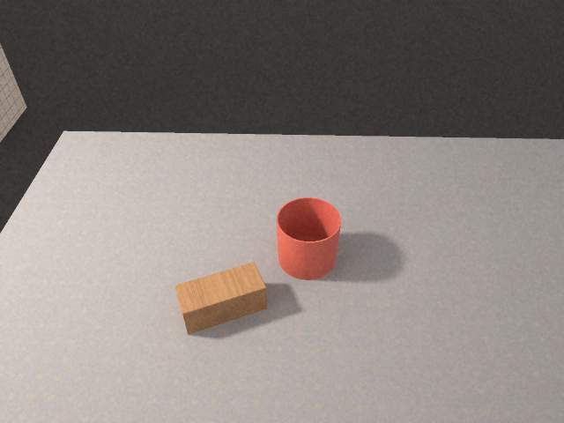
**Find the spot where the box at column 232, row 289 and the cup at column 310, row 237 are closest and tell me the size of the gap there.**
4.9 centimeters

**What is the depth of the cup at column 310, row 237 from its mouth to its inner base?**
8.6 centimeters

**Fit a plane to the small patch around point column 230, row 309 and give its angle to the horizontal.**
90 deg

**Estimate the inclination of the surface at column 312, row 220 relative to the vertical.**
1 deg

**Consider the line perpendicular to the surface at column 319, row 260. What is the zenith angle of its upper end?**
89 deg

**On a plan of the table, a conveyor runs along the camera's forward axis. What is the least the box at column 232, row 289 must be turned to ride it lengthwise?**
69 deg

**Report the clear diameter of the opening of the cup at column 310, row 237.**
9.4 centimeters

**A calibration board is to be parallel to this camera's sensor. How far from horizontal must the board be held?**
46 deg

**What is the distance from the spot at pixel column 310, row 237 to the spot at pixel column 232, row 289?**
19.5 centimeters

